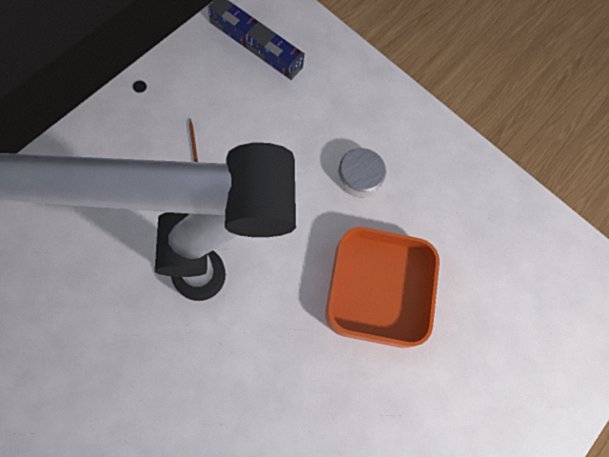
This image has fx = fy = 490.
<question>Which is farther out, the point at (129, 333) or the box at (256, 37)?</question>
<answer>The box at (256, 37).</answer>
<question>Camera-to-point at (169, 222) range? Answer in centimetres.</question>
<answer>61.7 cm.</answer>
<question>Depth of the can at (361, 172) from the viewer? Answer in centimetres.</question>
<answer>87.0 cm.</answer>
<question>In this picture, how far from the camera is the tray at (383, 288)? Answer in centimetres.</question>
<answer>84.5 cm.</answer>
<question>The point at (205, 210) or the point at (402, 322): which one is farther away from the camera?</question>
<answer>The point at (402, 322).</answer>
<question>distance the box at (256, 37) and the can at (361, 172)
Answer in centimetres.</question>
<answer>32.3 cm.</answer>
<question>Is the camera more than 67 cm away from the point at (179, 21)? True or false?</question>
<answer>True.</answer>
